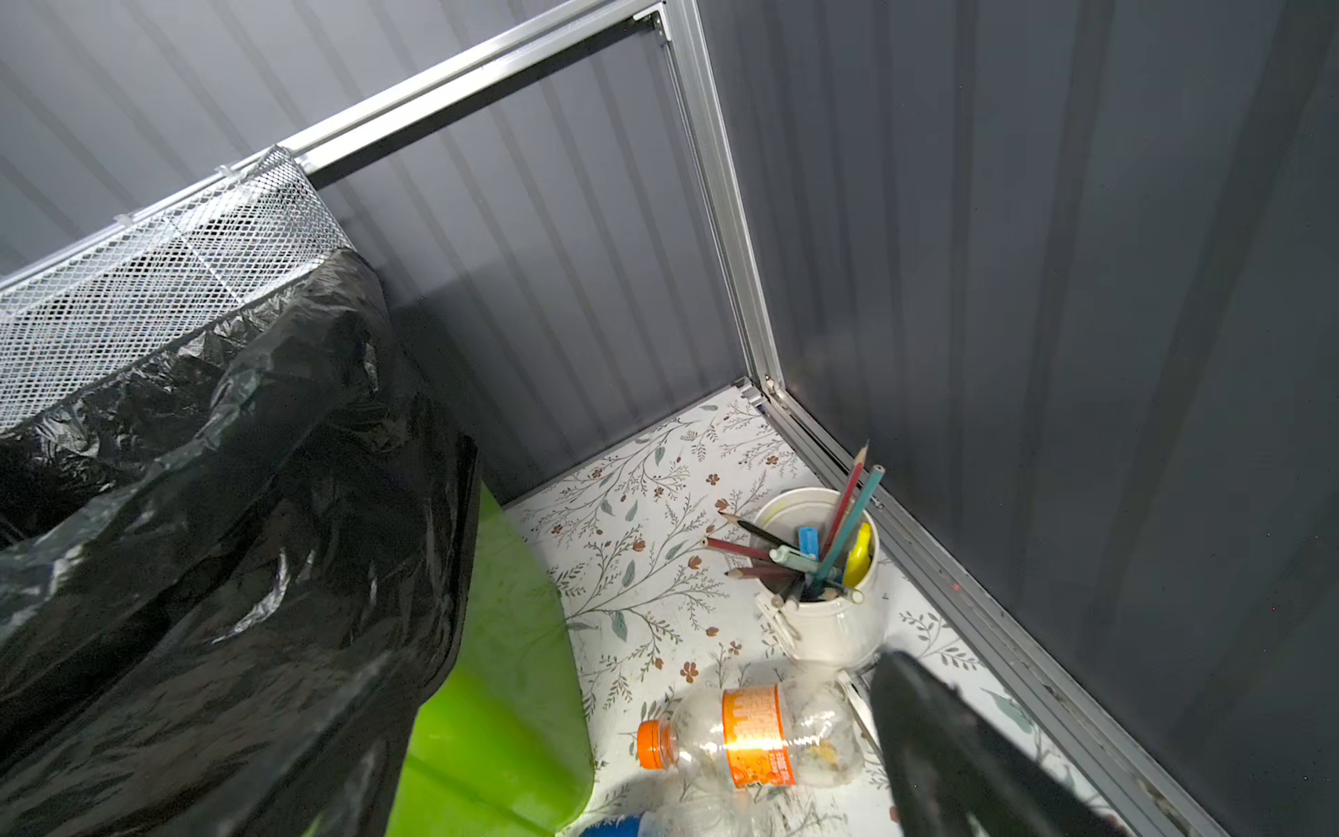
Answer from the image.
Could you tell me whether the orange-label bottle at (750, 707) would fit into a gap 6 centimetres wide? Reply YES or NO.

YES

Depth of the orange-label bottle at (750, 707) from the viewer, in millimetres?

Approx. 334 millimetres

